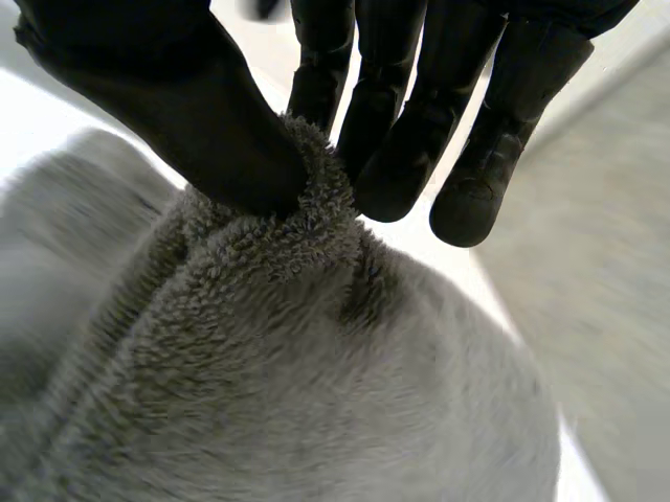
<question>what depth is the spot at (471, 256) at
Reply in plain English.</question>
<answer>It's roughly 0.770m from the lens.</answer>
<question>Could you work out the distance between the spot at (471, 256) and the spot at (644, 44)? Reply in plain English.</question>
<answer>My estimate is 0.455m.</answer>
<question>Do you think the spot at (552, 147) or the spot at (550, 375) is closer to the camera? Reply in plain English.</question>
<answer>The spot at (550, 375), it seems.</answer>
